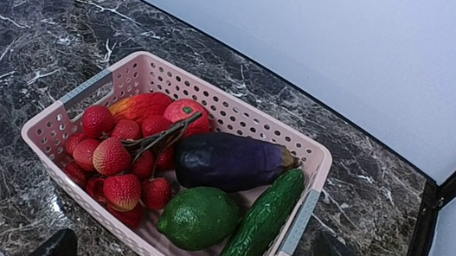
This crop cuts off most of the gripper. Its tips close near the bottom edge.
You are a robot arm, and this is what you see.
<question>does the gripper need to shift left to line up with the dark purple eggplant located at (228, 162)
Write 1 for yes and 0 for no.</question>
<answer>0</answer>
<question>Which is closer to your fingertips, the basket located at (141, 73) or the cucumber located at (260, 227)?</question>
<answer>the cucumber</answer>
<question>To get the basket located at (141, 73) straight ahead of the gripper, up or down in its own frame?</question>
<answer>down</answer>
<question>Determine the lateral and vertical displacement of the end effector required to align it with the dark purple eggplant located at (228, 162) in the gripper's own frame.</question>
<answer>35 millimeters right; 105 millimeters down</answer>
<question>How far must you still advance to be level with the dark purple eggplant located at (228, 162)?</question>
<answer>188 millimeters</answer>
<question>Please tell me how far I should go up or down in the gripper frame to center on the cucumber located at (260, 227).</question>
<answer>146 millimeters down</answer>
